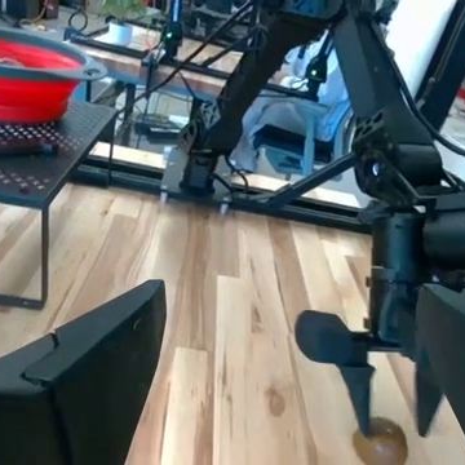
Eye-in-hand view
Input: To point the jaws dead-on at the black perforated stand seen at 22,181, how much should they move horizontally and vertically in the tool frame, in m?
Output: 0.242 m left, 0.034 m down.
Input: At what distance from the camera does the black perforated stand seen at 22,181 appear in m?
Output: 0.411 m.
